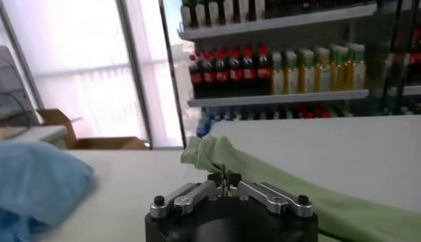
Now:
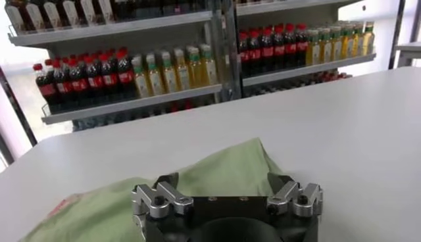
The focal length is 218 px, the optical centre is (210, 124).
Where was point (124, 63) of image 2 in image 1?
[265, 59]
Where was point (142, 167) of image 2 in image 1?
[339, 172]
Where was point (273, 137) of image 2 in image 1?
out of view
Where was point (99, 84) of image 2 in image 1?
[238, 77]
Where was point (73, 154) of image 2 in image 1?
[252, 142]
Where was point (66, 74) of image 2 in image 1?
[213, 65]
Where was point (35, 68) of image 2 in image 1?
[191, 58]
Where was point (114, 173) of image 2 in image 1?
[310, 172]
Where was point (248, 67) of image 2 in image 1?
[411, 73]
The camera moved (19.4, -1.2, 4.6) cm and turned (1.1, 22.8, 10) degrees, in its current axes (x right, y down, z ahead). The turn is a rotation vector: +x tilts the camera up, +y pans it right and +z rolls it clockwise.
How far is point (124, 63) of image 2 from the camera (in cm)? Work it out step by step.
Same point in image 1: (265, 59)
Lens distortion: small
Corrected for the turn = (265, 59) rotated by (-1.1, -22.8, -10) degrees = (166, 63)
Parallax in x = 166 − 124 = 42 px
Pixels from centre = 166 − 210 = -44 px
Depth = (focal length × move right − pixels from centre × move ahead) / parallax = (218 × 19.4 − (-44) × 4.6) / 42 = (4229.2 − (-202.4)) / 42 = 4431.6 / 42 = 105.5 cm
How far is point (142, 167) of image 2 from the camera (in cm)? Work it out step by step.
Same point in image 1: (339, 172)
Lens distortion: small
Corrected for the turn = (339, 172) rotated by (-1.1, -22.8, -10) degrees = (246, 156)
Parallax in x = 246 − 142 = 104 px
Pixels from centre = 246 − 210 = 36 px
Depth = (focal length × move right − pixels from centre × move ahead) / parallax = (218 × 19.4 − 36 × 4.6) / 104 = (4229.2 − 165.6) / 104 = 4063.6 / 104 = 39.1 cm
